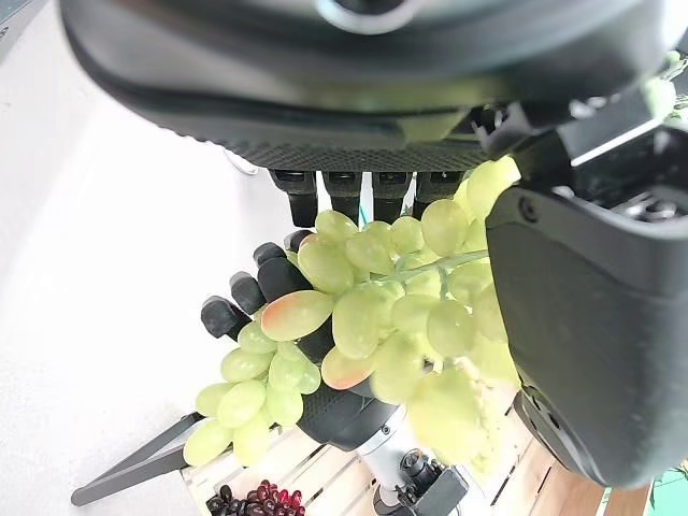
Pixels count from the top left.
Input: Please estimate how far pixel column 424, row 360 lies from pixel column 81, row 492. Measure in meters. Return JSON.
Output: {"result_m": 0.919}
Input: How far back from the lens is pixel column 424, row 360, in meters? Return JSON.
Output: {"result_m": 0.123}
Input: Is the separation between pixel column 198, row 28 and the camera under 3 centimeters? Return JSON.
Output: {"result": false}
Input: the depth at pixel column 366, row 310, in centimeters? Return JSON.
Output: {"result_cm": 12.6}
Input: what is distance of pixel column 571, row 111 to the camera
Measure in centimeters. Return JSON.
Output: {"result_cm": 4.9}
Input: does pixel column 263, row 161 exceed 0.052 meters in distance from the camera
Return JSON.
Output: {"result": true}
